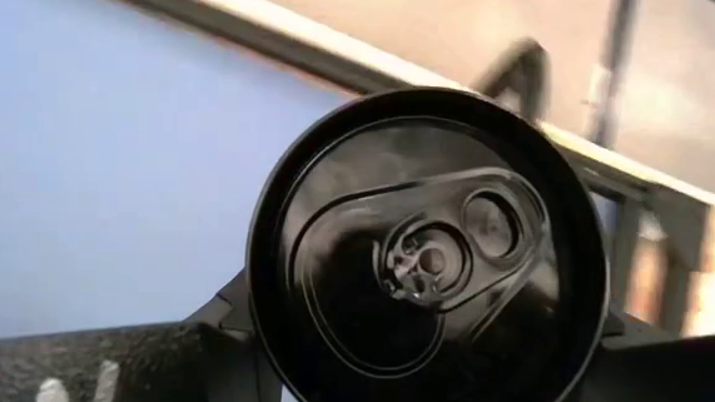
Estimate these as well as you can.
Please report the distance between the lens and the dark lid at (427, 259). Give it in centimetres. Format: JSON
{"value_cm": 7.3}

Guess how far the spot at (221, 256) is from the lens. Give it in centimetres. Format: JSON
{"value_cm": 29.9}

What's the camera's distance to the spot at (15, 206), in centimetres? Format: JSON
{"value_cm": 28.8}

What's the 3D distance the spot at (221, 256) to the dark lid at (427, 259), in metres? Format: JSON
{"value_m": 0.254}

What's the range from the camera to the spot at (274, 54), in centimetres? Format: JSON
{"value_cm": 32.9}

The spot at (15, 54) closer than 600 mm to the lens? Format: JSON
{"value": true}

